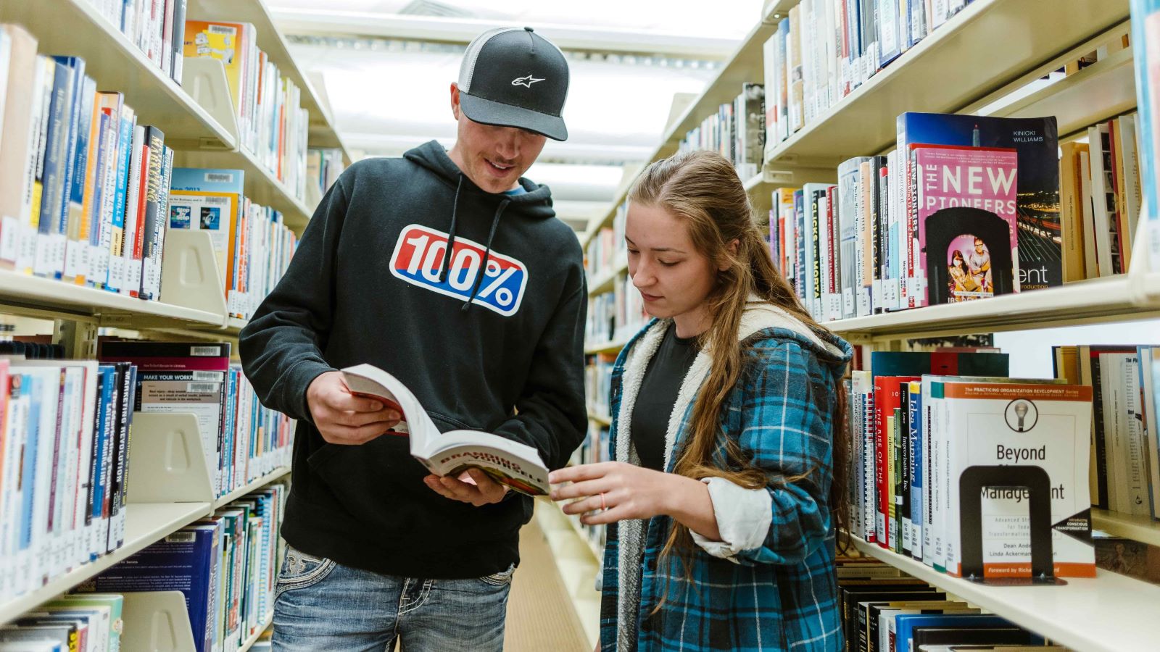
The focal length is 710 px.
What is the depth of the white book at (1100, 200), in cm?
115.5
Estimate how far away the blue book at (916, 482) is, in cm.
107.6
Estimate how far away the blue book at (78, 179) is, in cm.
99.9
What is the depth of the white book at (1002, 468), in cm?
98.4
